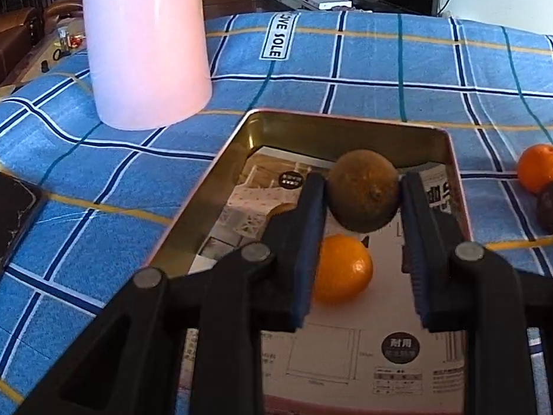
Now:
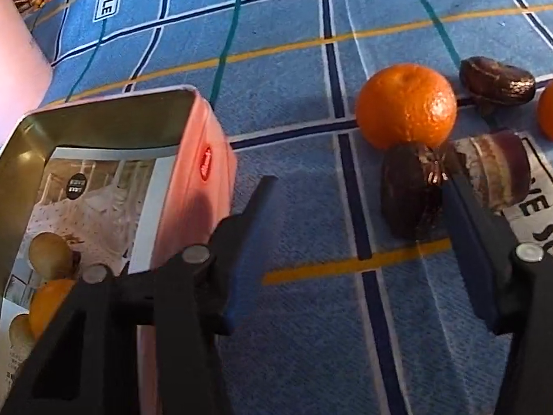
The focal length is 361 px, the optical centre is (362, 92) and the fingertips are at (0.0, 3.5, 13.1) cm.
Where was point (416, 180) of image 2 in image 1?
out of view
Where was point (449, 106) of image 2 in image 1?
out of view
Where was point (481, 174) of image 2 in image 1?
out of view
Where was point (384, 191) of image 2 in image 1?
[540, 207]
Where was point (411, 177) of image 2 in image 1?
out of view
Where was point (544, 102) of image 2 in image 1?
out of view
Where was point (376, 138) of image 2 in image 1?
[532, 180]
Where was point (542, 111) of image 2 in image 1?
out of view
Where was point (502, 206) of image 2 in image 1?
out of view
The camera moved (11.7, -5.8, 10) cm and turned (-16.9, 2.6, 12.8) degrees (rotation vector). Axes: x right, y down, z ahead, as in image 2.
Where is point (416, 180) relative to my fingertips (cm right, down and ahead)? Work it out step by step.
Same point in image 1: out of view, so can't triangulate
Depth ≈ 12.3 cm
Right of the camera = (x − centre x) × depth ÷ focal length = (416 − 362) × 12.3 ÷ 361 = 1.8 cm
Down from the camera = (y − centre y) × depth ÷ focal length = (180 − 92) × 12.3 ÷ 361 = 3.0 cm
From the fingertips = (right, down, depth) − fingertips = (1.8, 3.0, 12.3) − (0.0, 3.5, 13.1) = (1.8, -0.5, -0.8) cm
Is that point where the fingertips would close? yes
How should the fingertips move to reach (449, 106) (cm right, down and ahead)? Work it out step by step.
Same point in image 1: out of view, so can't triangulate
Depth ≈ 15.7 cm
Right of the camera = (x − centre x) × depth ÷ focal length = (449 − 362) × 15.7 ÷ 361 = 3.8 cm
Down from the camera = (y − centre y) × depth ÷ focal length = (106 − 92) × 15.7 ÷ 361 = 0.6 cm
From the fingertips = (right, down, depth) − fingertips = (3.8, 0.6, 15.7) − (0.0, 3.5, 13.1) = (3.8, -2.9, 2.6) cm
Is that point where the fingertips would close? no
